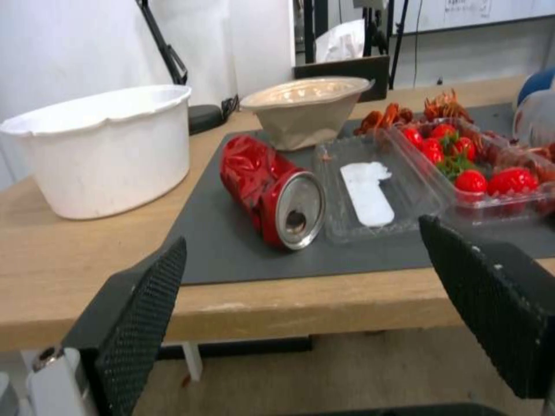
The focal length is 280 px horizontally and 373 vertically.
| breadth of the crushed red can (m) | 0.063 |
| object length the crushed red can (m) | 0.136 |
| viewer distance to the crushed red can (m) | 0.233 |
